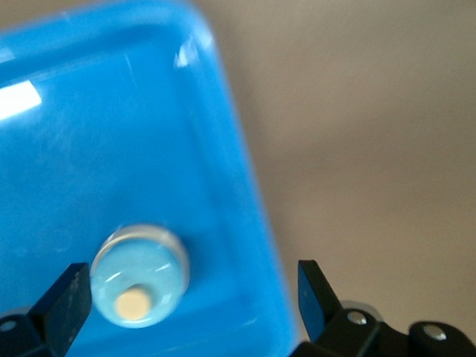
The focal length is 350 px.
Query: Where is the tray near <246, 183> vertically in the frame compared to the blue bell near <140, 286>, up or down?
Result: up
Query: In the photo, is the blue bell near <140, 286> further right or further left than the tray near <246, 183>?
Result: left
